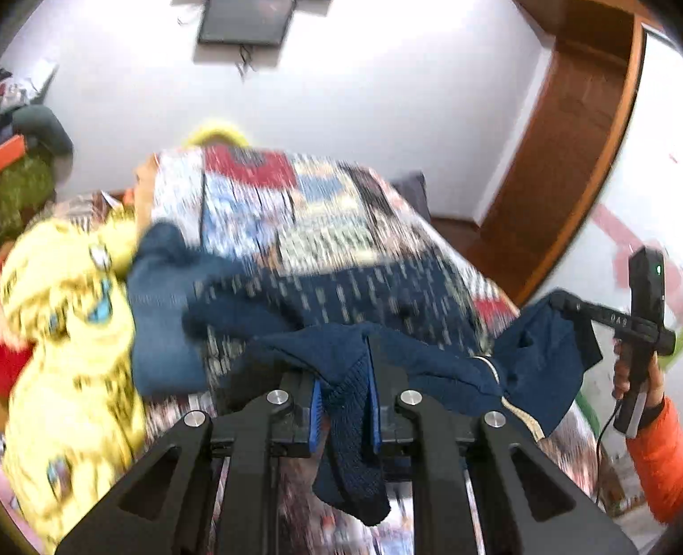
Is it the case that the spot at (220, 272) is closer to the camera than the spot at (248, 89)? Yes.
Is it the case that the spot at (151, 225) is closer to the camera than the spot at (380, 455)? No.
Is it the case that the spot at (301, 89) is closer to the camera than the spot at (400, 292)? No.
